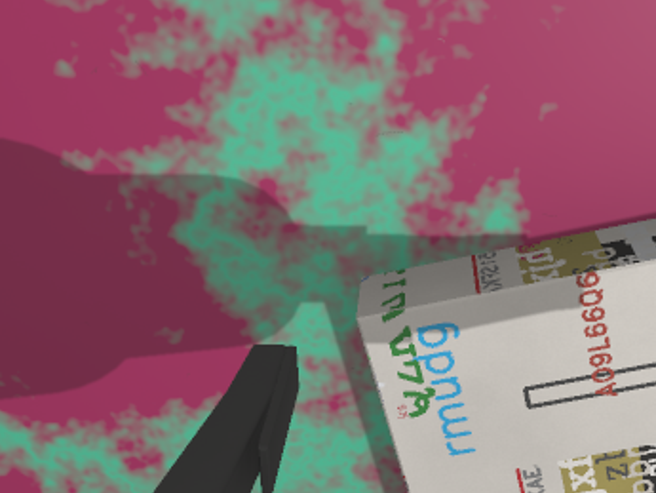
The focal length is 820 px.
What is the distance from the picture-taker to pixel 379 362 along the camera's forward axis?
23.7cm

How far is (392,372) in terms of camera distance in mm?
239

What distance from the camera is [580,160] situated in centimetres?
23.0

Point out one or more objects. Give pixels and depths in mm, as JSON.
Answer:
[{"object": "box", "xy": [584, 425], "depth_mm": 241}]

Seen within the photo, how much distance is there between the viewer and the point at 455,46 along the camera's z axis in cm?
22.0

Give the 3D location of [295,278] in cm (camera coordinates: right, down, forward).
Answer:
(-0.9, 1.0, 25.7)

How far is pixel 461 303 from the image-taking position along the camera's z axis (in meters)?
0.226

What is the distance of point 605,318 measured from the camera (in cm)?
22.4

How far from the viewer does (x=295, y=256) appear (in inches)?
9.99

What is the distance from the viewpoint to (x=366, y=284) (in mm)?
249
